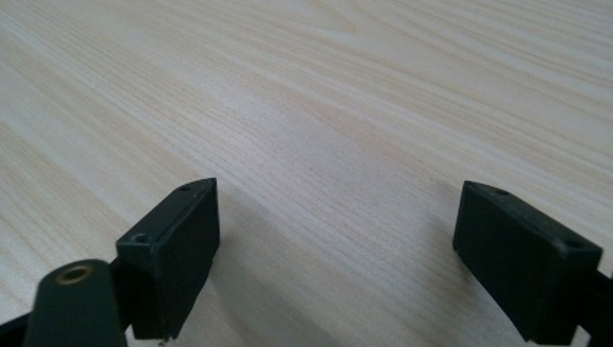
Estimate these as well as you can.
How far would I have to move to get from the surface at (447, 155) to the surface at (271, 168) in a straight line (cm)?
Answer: About 6.8 centimeters
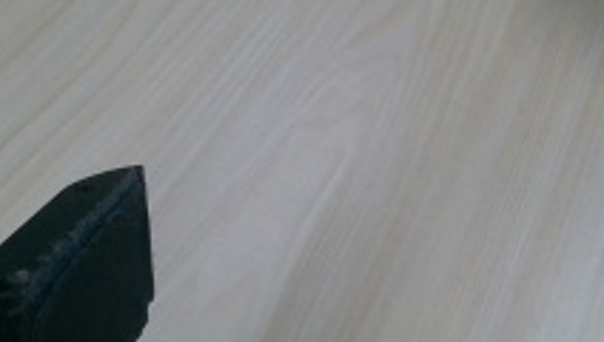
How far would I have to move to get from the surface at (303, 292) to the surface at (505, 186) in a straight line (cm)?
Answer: About 10.7 centimeters
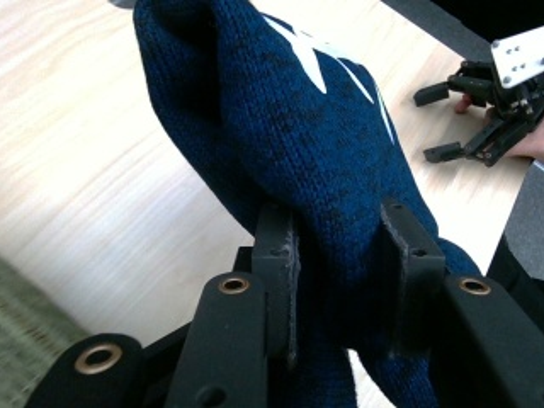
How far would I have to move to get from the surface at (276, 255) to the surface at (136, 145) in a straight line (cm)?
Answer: About 32.9 centimeters
